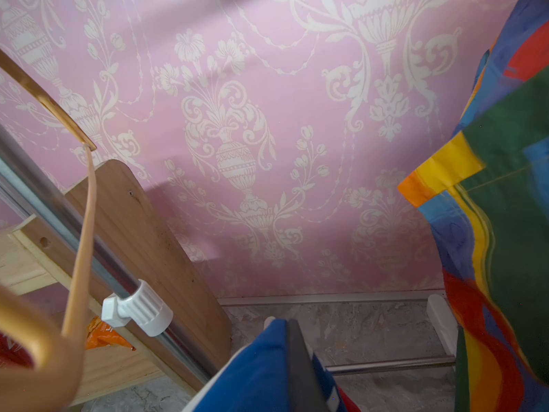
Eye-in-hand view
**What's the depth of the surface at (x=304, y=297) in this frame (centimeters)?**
63.4 centimeters

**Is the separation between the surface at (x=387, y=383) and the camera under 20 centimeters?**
No

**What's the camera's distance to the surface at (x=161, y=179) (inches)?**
20.3 inches

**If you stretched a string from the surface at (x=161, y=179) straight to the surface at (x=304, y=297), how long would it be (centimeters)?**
45.4 centimeters

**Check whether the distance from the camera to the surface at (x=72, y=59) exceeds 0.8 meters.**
No

